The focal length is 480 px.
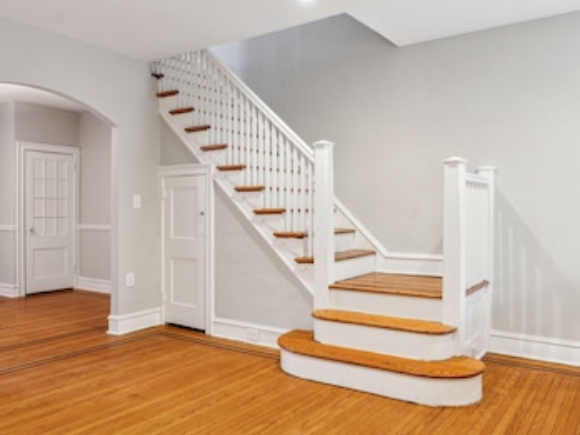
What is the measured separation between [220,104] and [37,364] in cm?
275

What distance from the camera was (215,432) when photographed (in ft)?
8.80

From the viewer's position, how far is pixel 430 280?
401 centimetres

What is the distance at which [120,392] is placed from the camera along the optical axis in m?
3.29

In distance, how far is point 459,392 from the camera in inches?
117

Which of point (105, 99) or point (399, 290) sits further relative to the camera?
point (105, 99)

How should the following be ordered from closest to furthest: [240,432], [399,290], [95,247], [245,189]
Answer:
1. [240,432]
2. [399,290]
3. [245,189]
4. [95,247]

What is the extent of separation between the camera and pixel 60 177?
7.31 meters

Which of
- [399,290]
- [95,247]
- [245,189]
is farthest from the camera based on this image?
[95,247]

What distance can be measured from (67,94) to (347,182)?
8.93 feet

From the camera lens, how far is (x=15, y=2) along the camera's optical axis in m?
3.56

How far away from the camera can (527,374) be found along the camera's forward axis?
3539 mm

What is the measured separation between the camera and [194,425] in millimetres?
2771

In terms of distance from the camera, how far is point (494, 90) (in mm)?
4018

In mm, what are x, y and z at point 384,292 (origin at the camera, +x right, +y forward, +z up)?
(710, 3578, -558)

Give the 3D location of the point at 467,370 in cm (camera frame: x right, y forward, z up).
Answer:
(111, 298, -95)

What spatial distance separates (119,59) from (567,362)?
15.8 feet

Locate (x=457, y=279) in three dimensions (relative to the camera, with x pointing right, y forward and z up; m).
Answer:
(1.14, 3.23, -0.42)

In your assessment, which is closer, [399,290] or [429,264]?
[399,290]

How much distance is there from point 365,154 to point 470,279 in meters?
1.70

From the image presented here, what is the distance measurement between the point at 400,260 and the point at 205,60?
277cm

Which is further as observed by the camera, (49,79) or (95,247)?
(95,247)

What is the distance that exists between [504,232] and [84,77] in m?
3.97
